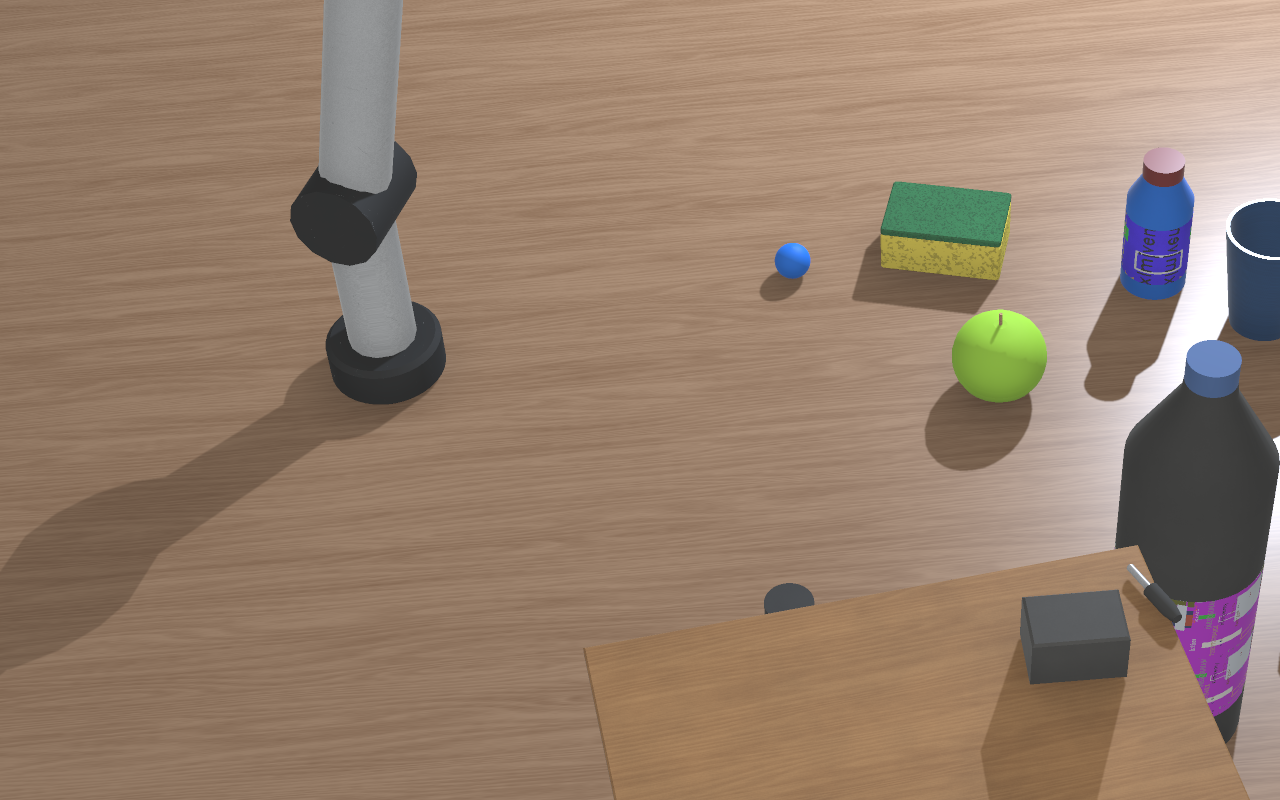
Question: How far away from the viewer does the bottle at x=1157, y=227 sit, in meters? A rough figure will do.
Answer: 1.8

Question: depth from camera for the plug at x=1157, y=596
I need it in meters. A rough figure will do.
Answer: 1.2

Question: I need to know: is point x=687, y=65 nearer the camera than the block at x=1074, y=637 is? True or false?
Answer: False.

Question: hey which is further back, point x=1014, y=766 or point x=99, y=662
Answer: point x=99, y=662

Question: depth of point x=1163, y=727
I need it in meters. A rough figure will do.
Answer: 1.2

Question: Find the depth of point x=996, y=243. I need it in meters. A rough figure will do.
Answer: 1.8

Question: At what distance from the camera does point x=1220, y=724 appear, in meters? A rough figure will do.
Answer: 1.5

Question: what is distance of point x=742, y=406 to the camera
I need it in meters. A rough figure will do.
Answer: 1.8

